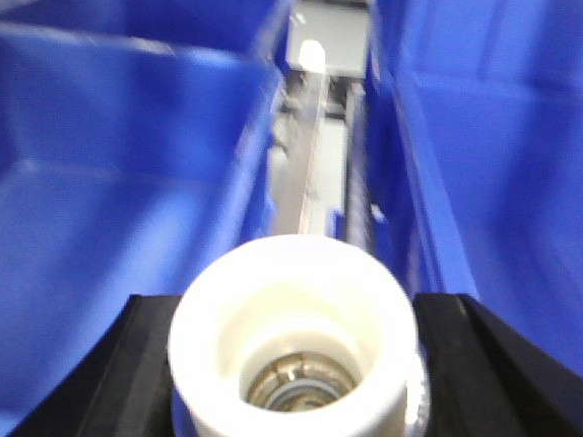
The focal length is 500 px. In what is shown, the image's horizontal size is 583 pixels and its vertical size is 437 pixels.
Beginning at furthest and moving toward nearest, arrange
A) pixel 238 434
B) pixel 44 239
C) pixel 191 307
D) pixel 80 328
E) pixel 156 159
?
pixel 156 159 > pixel 44 239 > pixel 80 328 > pixel 191 307 > pixel 238 434

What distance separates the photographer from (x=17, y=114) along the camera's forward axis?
59.6 centimetres

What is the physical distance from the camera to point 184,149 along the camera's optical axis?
0.606 m

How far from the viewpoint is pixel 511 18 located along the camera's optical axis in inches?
19.53

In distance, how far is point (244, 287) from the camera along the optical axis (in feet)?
0.355

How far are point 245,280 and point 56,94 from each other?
0.565 meters

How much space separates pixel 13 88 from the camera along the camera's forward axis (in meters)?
0.581

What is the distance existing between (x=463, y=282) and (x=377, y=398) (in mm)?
224

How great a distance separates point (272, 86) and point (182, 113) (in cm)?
12.2

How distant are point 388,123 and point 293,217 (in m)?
0.163

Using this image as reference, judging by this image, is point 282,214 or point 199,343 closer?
point 199,343

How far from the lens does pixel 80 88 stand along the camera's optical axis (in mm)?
578

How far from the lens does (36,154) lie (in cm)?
62.2

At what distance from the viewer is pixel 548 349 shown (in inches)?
18.67

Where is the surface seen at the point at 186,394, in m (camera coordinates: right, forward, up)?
(-0.017, 0.084, -0.029)

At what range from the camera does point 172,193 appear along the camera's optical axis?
60.3cm

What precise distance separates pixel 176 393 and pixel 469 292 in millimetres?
218

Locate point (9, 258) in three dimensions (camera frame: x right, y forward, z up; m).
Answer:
(-0.277, 0.506, -0.039)

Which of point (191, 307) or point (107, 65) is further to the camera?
point (107, 65)

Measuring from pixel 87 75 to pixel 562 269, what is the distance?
57.3cm

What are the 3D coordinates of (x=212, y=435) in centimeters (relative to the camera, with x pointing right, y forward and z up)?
(-1.2, 7.8, -3.3)

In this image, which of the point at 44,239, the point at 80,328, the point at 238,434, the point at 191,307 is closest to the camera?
the point at 238,434

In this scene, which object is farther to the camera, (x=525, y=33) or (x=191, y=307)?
(x=525, y=33)
